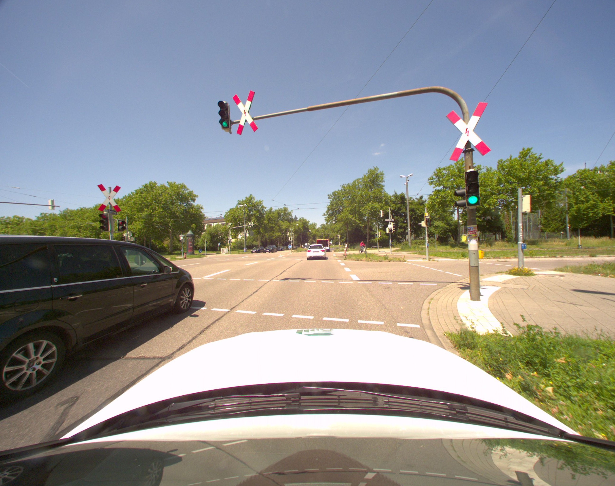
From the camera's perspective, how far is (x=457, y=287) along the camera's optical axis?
7.13 metres

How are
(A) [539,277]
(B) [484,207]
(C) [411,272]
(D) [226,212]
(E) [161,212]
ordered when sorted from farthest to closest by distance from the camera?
(D) [226,212]
(E) [161,212]
(B) [484,207]
(C) [411,272]
(A) [539,277]

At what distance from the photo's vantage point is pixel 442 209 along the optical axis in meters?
44.1

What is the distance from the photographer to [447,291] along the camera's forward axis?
21.8ft

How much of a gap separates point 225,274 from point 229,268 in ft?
10.8

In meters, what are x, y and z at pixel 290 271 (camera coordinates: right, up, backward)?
(-1.16, -1.56, -12.33)

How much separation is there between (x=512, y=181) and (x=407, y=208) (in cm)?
1580

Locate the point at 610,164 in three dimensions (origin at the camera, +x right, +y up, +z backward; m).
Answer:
(41.70, 10.68, -32.16)

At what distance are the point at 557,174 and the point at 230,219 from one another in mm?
59430

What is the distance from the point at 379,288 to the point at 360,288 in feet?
1.99

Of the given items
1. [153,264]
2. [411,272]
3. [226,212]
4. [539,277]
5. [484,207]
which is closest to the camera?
[153,264]

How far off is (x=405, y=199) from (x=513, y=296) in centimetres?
4238

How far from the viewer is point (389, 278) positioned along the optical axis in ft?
29.4

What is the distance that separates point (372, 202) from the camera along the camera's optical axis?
41.9 meters

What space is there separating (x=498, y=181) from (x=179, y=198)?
58512 mm

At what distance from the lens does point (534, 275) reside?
832cm

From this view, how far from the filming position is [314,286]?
785 centimetres

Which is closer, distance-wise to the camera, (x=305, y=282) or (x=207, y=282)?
(x=305, y=282)

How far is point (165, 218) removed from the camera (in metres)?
46.4

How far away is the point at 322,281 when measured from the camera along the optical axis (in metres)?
8.93

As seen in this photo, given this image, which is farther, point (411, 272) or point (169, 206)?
point (169, 206)

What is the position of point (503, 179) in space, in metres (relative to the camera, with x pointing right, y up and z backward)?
(28.41, 9.05, -34.17)

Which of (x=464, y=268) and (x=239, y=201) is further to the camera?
(x=239, y=201)
